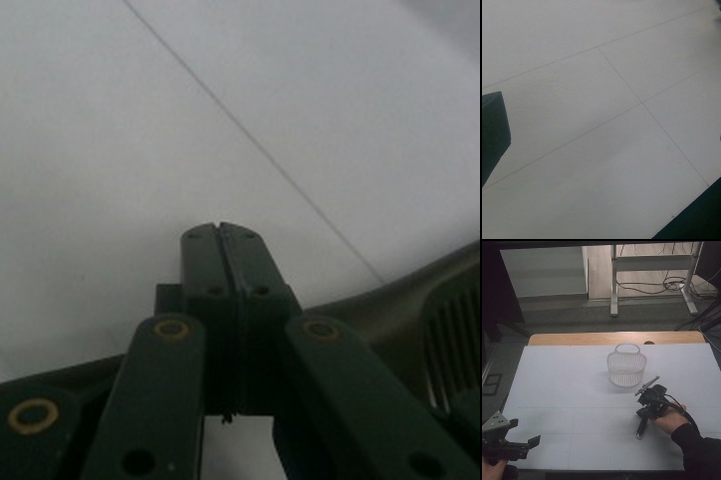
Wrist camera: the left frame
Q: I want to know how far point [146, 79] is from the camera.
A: about 12.3cm
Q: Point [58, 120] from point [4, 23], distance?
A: about 3.7cm
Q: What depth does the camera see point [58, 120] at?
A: about 12.1cm
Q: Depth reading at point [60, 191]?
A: about 11.8cm
